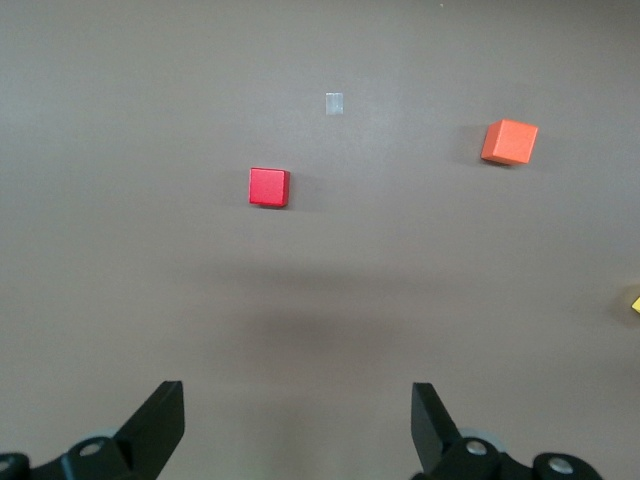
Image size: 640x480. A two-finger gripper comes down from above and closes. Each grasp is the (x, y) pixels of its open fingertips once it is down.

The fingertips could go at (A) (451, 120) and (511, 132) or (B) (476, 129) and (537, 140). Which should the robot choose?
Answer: B

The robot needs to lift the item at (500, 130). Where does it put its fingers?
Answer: [[502, 175], [509, 111]]

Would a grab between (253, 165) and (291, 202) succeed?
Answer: Yes

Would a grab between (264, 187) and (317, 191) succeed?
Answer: No

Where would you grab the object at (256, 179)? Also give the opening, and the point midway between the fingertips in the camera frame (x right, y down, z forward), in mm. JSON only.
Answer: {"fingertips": [[246, 184], [294, 187]], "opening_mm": 70, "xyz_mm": [-76, -84, 561]}

